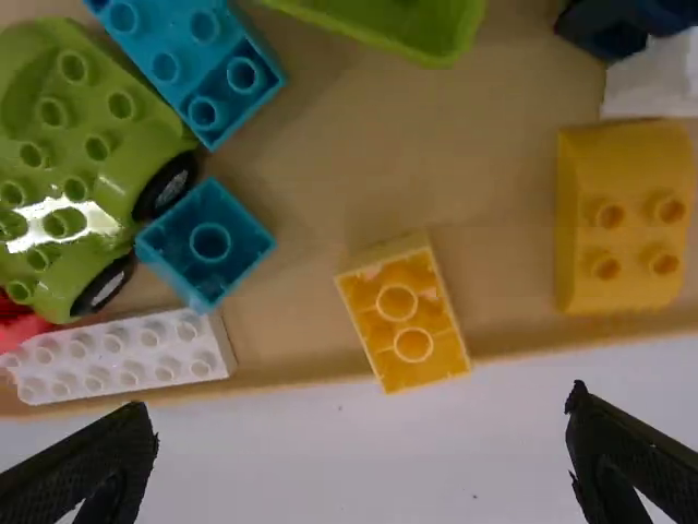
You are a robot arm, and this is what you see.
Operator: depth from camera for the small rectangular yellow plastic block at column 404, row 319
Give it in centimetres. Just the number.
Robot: 13.9
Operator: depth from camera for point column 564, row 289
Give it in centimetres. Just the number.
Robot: 14.3
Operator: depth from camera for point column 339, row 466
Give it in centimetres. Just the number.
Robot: 19.5
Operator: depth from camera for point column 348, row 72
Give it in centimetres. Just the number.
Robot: 13.7
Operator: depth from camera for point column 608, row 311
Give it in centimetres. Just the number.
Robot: 14.1
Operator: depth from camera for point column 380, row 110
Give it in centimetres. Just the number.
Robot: 14.0
